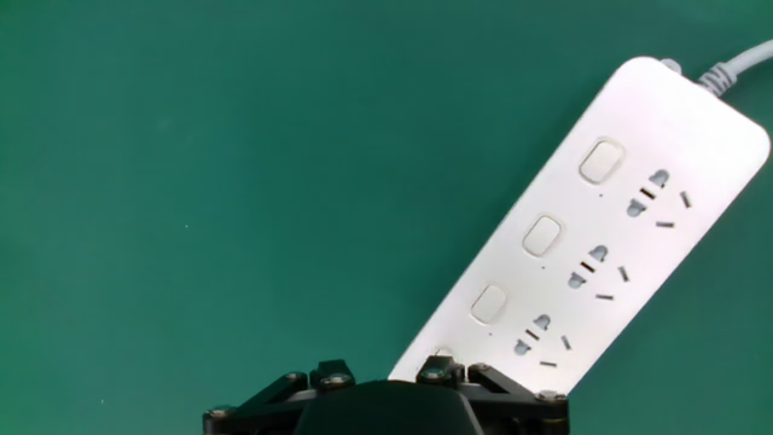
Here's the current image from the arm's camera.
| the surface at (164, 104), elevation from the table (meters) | 0.000 |
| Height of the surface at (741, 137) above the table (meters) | 0.028 |
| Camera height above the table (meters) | 0.295 |
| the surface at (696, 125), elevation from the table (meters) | 0.028 |
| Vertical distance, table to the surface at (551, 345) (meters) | 0.027 |
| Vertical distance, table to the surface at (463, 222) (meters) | 0.000 |
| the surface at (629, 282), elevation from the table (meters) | 0.027 |
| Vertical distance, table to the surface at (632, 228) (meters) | 0.027 |
